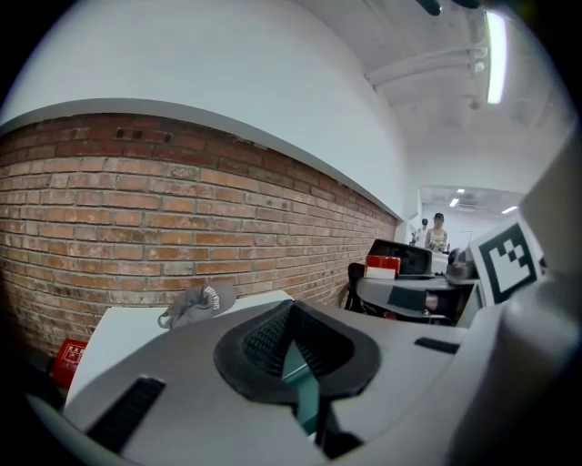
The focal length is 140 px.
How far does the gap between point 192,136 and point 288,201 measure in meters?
0.502

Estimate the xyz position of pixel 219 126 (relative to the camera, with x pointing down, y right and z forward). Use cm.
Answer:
(-36.7, -24.7, 36.9)

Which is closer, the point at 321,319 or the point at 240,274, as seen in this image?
the point at 321,319

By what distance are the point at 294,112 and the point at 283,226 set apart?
516 millimetres

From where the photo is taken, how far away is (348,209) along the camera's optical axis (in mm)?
1038

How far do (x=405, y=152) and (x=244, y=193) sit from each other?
299.4cm

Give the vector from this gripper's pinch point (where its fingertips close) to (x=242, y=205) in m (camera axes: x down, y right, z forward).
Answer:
(-0.167, -0.211, 0.431)

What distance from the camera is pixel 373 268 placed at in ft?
0.468

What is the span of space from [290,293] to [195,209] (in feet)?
2.142

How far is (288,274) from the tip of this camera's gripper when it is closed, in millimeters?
659

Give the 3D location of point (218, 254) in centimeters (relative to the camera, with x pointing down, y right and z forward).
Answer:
(8.6, -29.0, 50.6)

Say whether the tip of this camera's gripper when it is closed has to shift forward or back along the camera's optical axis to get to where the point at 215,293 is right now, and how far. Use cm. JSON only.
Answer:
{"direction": "forward", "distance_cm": 30.2}

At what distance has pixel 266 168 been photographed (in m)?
0.581

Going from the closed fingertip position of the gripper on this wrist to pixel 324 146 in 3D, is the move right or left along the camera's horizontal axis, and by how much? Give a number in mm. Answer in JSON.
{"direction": "right", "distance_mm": 148}

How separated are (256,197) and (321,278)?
69.6cm

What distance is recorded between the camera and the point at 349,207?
104.3cm

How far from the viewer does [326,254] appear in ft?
3.036

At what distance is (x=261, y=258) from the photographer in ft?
2.060

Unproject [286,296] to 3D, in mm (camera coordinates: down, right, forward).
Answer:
(328, -24, 671)

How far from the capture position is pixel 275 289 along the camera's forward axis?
0.704 m

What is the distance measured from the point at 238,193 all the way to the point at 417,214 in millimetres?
3083

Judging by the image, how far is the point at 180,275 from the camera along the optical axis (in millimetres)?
422

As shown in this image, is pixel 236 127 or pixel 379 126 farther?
pixel 379 126

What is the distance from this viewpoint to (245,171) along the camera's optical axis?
52.7cm

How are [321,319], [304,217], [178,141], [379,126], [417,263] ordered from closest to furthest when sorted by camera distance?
[321,319], [178,141], [417,263], [304,217], [379,126]

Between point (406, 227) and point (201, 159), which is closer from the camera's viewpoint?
point (201, 159)

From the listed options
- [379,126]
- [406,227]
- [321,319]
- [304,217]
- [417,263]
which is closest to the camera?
[321,319]
